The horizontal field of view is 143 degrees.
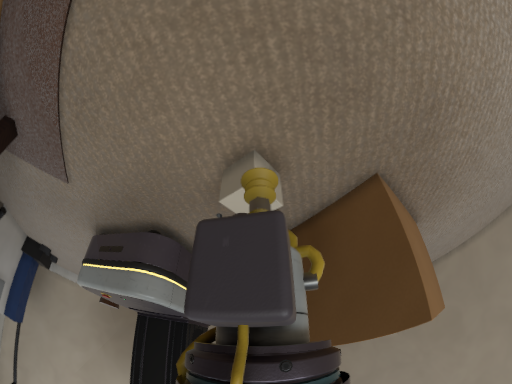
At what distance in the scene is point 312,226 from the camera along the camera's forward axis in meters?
0.56

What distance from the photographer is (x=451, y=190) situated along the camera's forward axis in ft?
1.64

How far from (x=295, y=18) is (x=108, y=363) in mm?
2664

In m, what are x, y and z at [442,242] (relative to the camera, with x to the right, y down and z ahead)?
(1.108, 0.300, 0.840)

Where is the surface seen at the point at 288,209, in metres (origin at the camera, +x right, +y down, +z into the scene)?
(0.089, 0.048, 0.556)

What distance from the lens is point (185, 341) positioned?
0.65m

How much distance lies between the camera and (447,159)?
401mm

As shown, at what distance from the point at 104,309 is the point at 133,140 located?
2192 millimetres

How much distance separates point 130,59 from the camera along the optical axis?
0.25 metres

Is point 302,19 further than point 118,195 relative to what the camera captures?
No

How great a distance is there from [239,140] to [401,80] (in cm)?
34.0

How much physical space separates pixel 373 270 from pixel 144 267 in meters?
0.59

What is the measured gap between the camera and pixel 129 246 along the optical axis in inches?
22.18

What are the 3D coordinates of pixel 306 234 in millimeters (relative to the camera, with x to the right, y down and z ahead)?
(144, 122, 568)

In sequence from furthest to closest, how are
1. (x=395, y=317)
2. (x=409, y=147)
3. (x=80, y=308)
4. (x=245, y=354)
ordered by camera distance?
(x=80, y=308) → (x=409, y=147) → (x=395, y=317) → (x=245, y=354)

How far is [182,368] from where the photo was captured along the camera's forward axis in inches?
2.45

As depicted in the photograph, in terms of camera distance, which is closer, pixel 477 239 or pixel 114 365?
pixel 477 239

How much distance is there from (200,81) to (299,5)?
19.9 cm

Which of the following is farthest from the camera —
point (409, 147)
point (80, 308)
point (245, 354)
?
point (80, 308)

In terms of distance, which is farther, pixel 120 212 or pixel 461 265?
pixel 461 265

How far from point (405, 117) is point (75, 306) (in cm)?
273.6

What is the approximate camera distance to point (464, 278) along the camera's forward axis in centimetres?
80.8

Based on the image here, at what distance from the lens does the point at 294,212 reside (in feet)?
1.86
